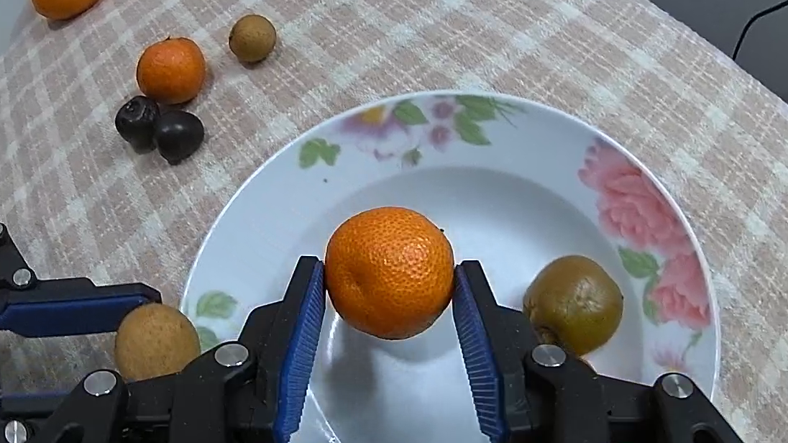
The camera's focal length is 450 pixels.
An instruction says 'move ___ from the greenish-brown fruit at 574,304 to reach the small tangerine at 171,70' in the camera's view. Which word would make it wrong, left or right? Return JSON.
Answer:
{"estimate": "right"}
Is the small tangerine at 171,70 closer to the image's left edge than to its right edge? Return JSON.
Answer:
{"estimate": "yes"}
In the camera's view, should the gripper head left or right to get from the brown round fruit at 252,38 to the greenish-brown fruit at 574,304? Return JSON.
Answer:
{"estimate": "right"}
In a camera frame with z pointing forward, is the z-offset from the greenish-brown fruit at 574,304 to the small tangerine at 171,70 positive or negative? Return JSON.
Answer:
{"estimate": "positive"}
